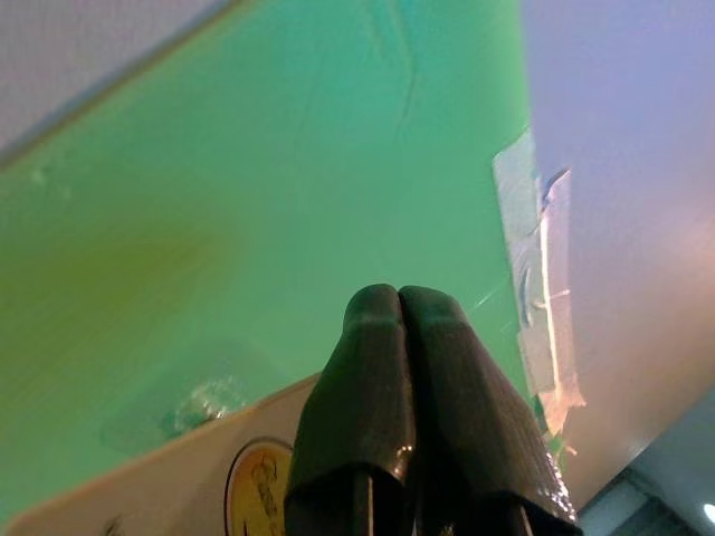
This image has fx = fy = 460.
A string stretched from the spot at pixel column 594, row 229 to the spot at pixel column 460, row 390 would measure 263 mm.
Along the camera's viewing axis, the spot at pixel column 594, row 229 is 287 mm out.
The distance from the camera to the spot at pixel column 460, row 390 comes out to 63 mm.
